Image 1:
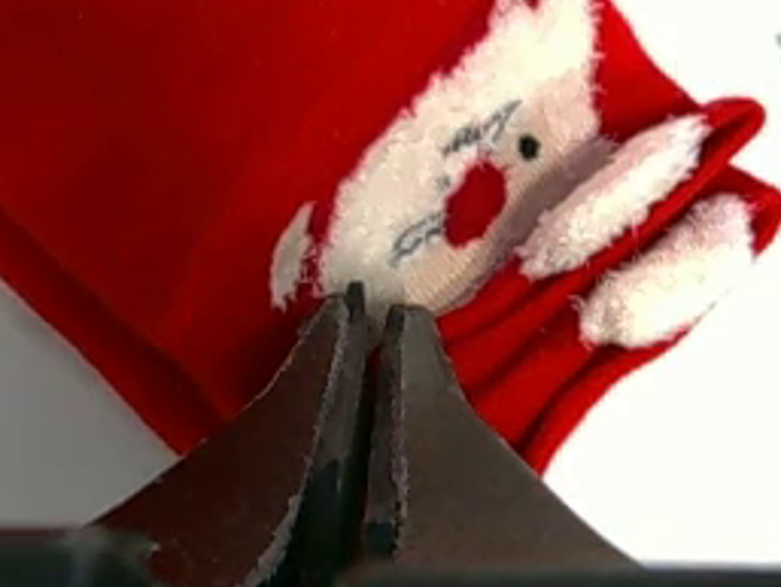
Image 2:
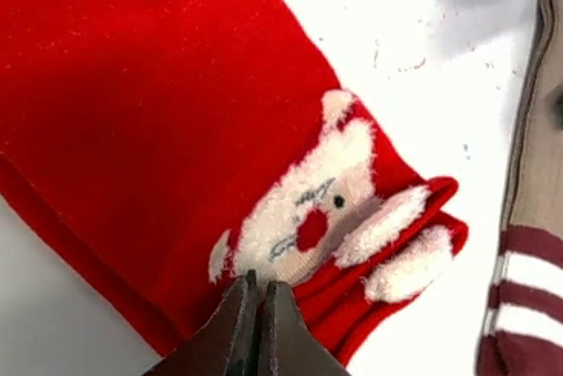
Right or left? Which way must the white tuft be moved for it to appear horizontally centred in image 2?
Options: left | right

left

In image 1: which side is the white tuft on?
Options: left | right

right

